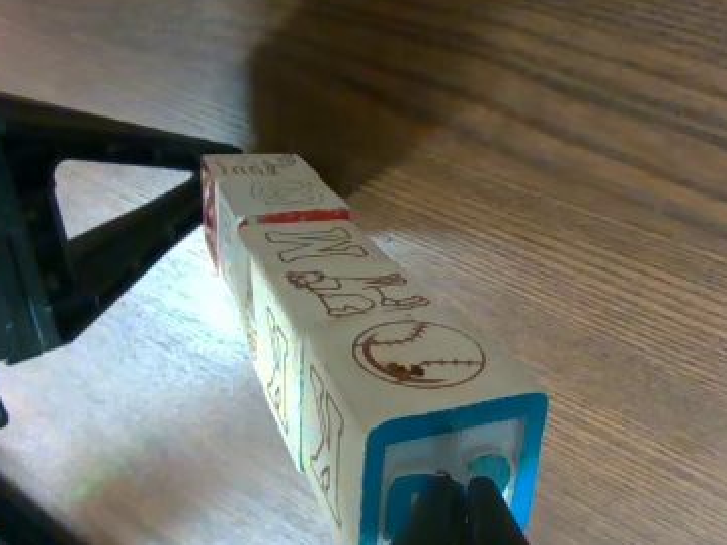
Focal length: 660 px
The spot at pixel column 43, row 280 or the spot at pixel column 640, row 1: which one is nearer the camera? The spot at pixel column 640, row 1
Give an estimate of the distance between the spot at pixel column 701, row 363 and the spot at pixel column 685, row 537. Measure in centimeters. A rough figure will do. 6 centimetres
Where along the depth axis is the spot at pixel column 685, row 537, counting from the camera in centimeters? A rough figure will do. 18 centimetres
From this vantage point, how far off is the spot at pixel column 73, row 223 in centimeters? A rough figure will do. 32 centimetres
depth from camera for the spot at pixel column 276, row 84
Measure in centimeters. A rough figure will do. 22 centimetres
